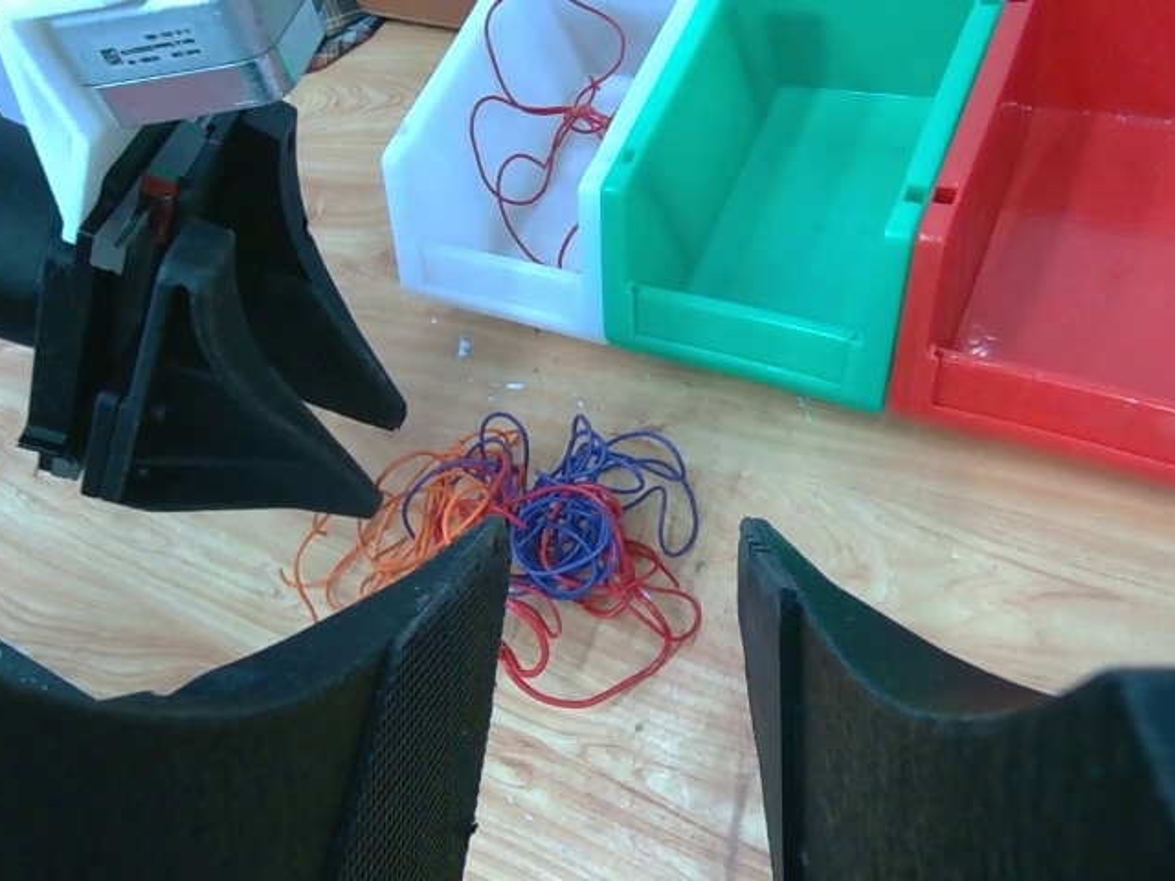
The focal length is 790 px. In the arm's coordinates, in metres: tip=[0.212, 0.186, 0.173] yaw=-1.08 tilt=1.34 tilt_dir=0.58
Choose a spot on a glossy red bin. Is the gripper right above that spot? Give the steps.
Glossy red bin: at (1159, 252)
Spot straight below the gripper: (786, 676)
Gap right in the picture ≈ 0.157 m
Gap up in the picture ≈ 0.151 m
Picture right, in the arm's axes = (cos(yaw), sin(yaw)) = (cos(-1.08), sin(-1.08)) = (0.471, -0.882)
Picture up, in the arm's axes = (-sin(yaw), cos(yaw)) = (0.882, 0.471)
Move = gap right × picture right + gap up × picture up = 0.157 × (0.471, -0.882) + 0.151 × (0.882, 0.471) = (0.207, -0.067) m
Goal = tip + move = (0.212, 0.186) + (0.207, -0.067) = (0.419, 0.119) m
Distance to move = √(0.207² + (-0.067)²) = 0.218 m
Lined up (within 0.02 m)? 0.218 ≥ 0.02, so no
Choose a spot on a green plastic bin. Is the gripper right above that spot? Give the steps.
Green plastic bin: at (770, 182)
Spot straight below the gripper: (786, 676)
Gap right in the picture ≈ 0.009 m, ignoring height (the point only appears left of the landing spot because of the viewpoint)
Gap up in the picture ≈ 0.227 m
Picture right, in the arm's axes = (cos(yaw), sin(yaw)) = (cos(-1.08), sin(-1.08)) = (0.471, -0.882)
Picture up, in the arm's axes = (-sin(yaw), cos(yaw)) = (0.882, 0.471)
Move = gap right × picture right + gap up × picture up = 0.009 × (0.471, -0.882) + 0.227 × (0.882, 0.471) = (0.204, 0.099) m
Goal = tip + move = (0.212, 0.186) + (0.204, 0.099) = (0.416, 0.285) m
Distance to move = √(0.204² + 0.099²) = 0.227 m
Lined up (within 0.02 m)? 0.227 ≥ 0.02, so no
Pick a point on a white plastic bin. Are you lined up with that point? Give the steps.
White plastic bin: at (467, 267)
Spot straight below the gripper: (786, 676)
Gap right in the picture ≈ -0.127 m
Gap up in the picture ≈ 0.182 m
Picture right, in the arm's axes = (cos(yaw), sin(yaw)) = (cos(-1.08), sin(-1.08)) = (0.471, -0.882)
Picture up, in the arm's axes = (-sin(yaw), cos(yaw)) = (0.882, 0.471)
Move = gap right × picture right + gap up × picture up = -0.127 × (0.471, -0.882) + 0.182 × (0.882, 0.471) = (0.101, 0.198) m
Goal = tip + move = (0.212, 0.186) + (0.101, 0.198) = (0.313, 0.384) m
Distance to move = √(0.101² + 0.198²) = 0.222 m
Lined up (within 0.02 m)? 0.222 ≥ 0.02, so no
